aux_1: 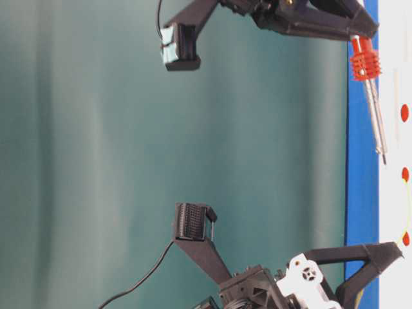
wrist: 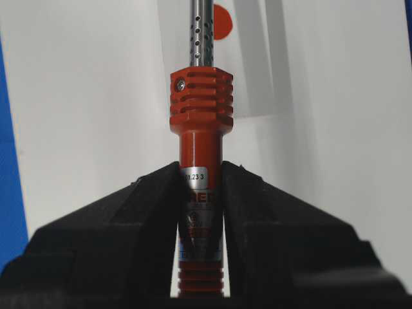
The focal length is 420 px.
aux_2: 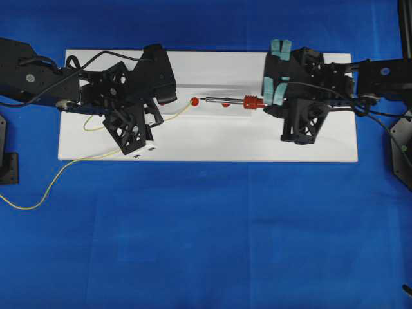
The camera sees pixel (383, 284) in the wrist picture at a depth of 7 centimetres.
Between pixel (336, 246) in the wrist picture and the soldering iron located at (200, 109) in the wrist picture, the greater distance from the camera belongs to the soldering iron located at (200, 109) in the wrist picture.
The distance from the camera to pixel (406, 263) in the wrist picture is 24 centimetres.
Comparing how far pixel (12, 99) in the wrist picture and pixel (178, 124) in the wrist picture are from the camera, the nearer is pixel (178, 124) in the wrist picture.
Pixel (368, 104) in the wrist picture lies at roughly 24 centimetres from the camera.
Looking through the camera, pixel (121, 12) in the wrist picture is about 23 centimetres away.
